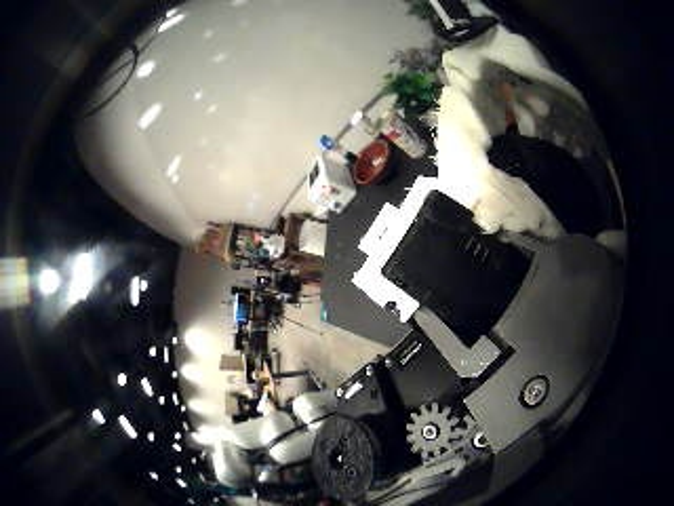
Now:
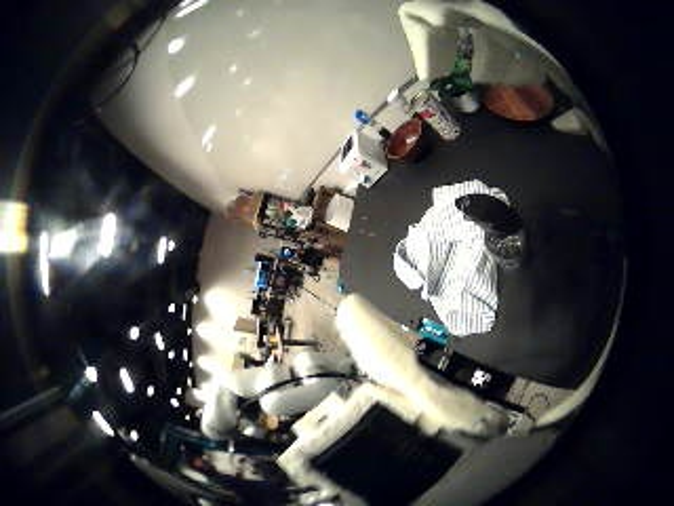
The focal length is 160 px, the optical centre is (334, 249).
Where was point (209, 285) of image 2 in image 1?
[187, 324]
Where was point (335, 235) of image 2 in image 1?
[311, 261]
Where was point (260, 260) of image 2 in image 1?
[236, 292]
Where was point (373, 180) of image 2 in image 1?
[343, 205]
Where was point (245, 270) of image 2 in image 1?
[222, 305]
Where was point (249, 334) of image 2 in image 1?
[236, 371]
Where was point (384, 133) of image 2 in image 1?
[349, 157]
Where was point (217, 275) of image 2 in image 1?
[195, 312]
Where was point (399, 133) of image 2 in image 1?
[365, 156]
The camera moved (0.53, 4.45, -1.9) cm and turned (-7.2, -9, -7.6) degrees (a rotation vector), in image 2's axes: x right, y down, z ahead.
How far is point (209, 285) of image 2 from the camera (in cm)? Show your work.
In image 1: (187, 324)
Lens distortion: too large to triangulate
Depth: about 523.1 cm
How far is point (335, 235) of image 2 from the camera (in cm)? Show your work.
In image 1: (311, 261)
Lens distortion: small
Corrected for the turn = (311, 261) rotated by (7.2, 9, 7.6) degrees = (336, 239)
Shift in y = 239 - 235 = 4 px, too small to triangulate
Depth: about 171.7 cm
